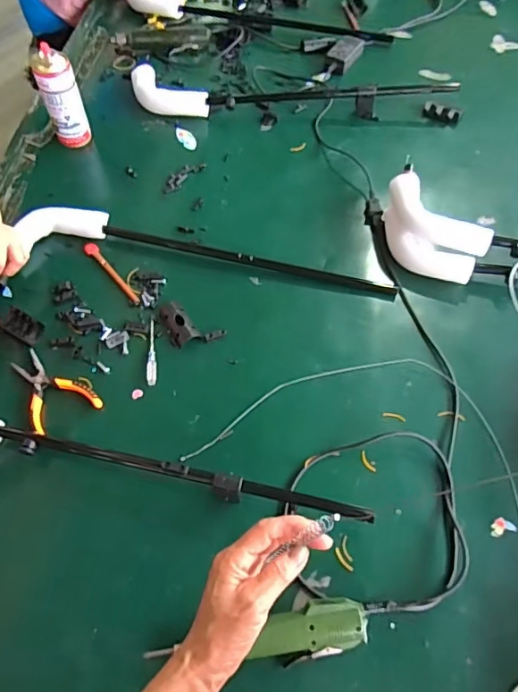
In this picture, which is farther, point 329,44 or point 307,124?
point 329,44

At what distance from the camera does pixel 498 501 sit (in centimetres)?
69.7

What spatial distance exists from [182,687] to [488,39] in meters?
1.450

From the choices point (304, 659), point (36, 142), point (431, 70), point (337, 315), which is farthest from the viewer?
point (431, 70)

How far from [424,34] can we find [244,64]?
1.507 ft

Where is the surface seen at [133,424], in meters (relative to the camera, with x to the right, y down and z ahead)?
(-0.184, 0.115, 0.760)

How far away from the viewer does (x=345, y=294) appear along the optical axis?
0.870 m

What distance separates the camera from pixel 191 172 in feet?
3.351

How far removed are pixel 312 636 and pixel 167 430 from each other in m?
0.328

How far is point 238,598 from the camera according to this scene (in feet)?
1.291

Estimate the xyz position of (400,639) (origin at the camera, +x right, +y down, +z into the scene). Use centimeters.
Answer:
(16.8, 34.9, 61.6)

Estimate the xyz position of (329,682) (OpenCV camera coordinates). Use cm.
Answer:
(8.1, 38.7, 59.7)

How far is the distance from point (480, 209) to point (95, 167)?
0.771m

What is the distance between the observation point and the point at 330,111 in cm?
110.6

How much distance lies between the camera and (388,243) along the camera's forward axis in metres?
0.912

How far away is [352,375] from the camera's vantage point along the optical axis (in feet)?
2.608

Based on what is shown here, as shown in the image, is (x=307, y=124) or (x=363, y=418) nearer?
(x=363, y=418)

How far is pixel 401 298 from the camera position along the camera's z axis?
34.09 inches

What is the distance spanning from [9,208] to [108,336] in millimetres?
376

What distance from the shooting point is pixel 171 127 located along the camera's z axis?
1084 millimetres

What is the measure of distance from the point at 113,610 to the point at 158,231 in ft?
2.006

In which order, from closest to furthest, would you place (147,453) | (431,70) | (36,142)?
(147,453), (36,142), (431,70)

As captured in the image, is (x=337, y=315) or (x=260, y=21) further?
(x=260, y=21)
